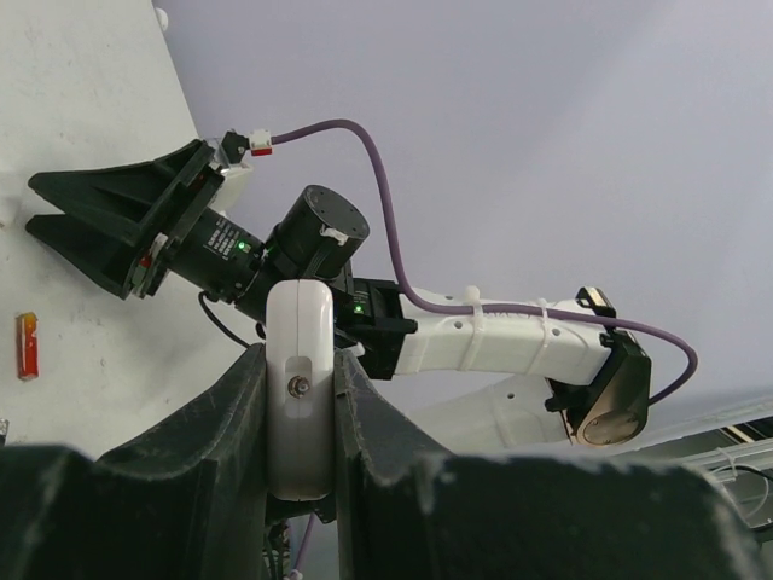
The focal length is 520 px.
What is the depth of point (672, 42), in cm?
71.8
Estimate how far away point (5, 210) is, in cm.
35.2
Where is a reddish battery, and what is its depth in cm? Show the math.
Pixel: (28, 319)
Edges: (26, 313), (28, 380)
Size in the image = √((28 - 26)² + (380 - 313)²) = 67 px
Physical size ≈ 4.3 cm
Distance from the camera = focal length · physical size / size in the image = 520 · 4.3 / 67 = 33.4 cm
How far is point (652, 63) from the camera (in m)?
0.729
